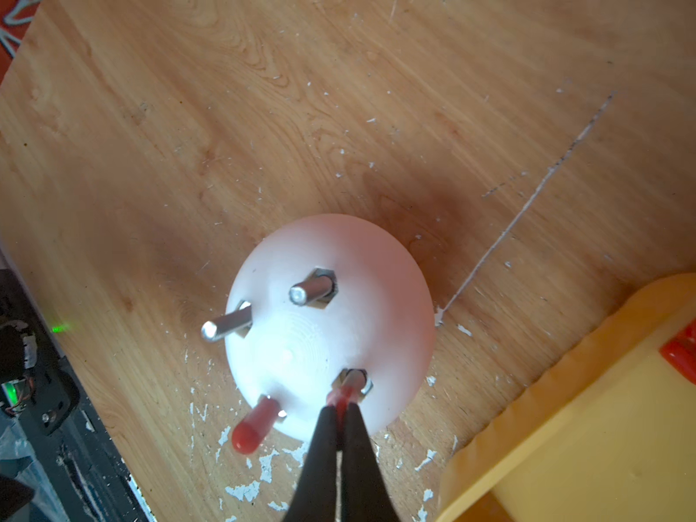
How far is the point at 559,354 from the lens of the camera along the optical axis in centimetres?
20.0

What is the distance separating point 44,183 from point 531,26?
1.727 feet

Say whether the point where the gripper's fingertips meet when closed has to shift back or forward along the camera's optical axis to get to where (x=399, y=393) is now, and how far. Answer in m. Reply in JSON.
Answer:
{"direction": "forward", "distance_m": 0.037}

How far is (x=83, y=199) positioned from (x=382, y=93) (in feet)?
1.160

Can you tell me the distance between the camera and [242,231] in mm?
268

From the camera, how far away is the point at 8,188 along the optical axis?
1.214 feet

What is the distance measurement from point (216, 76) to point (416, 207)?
0.224 meters

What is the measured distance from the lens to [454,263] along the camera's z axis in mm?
217

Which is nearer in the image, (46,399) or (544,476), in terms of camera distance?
(544,476)

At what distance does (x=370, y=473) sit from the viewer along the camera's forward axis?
0.221ft

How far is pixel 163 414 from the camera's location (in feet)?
0.980

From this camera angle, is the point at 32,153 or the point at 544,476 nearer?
the point at 544,476

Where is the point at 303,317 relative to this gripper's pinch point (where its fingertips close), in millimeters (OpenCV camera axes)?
(-18, -25, 34)

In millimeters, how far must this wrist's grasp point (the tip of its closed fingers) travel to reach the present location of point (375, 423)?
47

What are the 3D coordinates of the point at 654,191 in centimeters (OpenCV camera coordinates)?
(18.8, -4.0, 18.3)

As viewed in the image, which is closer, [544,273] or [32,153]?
[544,273]

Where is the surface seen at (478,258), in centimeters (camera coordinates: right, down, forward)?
(9.3, -0.2, 21.2)

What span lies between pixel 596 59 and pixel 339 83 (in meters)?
0.175

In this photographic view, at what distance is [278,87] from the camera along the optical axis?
25.4cm

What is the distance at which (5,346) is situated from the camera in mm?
318

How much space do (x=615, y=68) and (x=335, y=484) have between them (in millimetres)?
265

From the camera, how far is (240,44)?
26.5cm

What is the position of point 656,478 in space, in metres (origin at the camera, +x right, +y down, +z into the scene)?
(0.187, 0.123, 0.185)

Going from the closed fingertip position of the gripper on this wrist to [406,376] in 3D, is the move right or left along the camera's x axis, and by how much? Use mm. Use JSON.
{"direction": "right", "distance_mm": 28}

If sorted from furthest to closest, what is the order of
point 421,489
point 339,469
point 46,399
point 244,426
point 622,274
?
point 46,399
point 421,489
point 622,274
point 244,426
point 339,469

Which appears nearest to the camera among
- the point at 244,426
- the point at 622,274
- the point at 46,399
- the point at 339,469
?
the point at 339,469

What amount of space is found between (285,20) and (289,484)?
38.0cm
